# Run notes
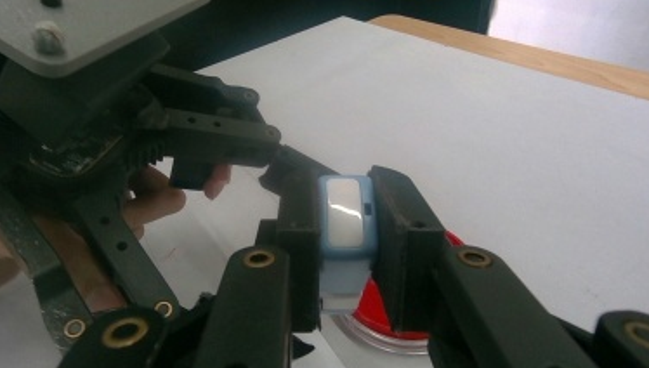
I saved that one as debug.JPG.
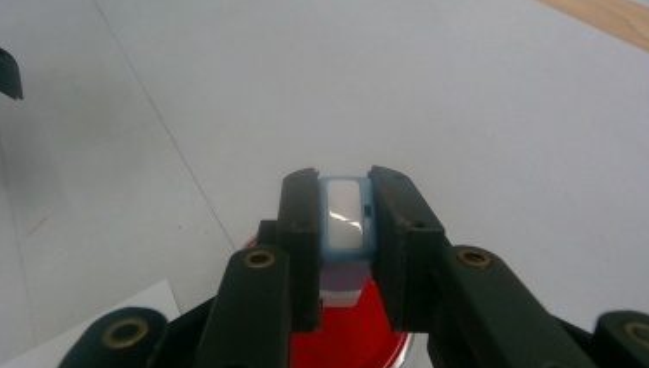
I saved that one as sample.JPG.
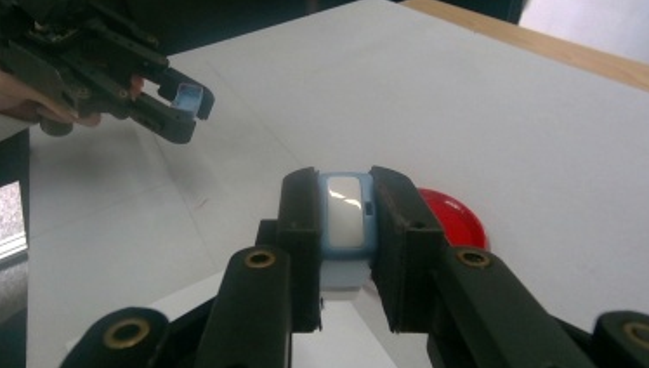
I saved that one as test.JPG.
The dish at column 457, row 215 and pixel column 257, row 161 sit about 6.3 inches from each other.
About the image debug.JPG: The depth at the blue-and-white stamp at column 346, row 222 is 3.5 inches.
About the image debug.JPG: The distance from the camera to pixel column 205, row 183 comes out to 6.6 inches.
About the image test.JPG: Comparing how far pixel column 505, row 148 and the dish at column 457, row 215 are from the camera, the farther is pixel column 505, row 148.
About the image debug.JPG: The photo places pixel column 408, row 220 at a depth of 3.0 inches.
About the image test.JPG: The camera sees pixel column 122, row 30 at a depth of 10.3 inches.
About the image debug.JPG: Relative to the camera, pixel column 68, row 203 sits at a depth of 4.4 inches.
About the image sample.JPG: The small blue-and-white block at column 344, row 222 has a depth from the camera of 3.5 inches.
